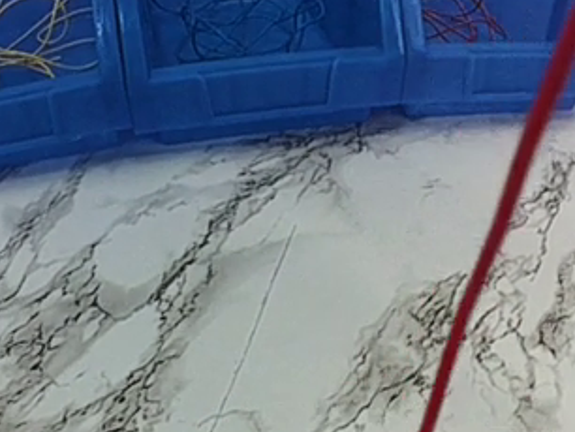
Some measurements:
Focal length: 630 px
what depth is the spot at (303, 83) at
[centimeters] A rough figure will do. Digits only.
35
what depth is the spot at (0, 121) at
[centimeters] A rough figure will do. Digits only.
32
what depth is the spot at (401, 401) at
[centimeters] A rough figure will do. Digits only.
24
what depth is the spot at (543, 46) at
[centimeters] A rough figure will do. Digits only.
36
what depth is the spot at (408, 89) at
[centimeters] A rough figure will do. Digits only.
36
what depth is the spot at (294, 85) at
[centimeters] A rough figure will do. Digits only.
35
